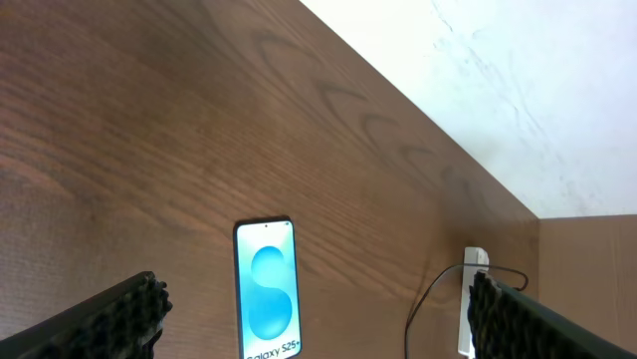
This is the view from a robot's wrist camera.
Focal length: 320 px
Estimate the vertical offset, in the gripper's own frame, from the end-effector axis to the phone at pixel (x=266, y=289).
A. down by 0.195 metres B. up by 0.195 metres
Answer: A.
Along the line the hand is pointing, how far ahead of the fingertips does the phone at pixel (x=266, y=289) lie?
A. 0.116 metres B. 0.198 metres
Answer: B.
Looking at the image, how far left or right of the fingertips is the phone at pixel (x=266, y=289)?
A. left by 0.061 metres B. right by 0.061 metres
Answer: A.
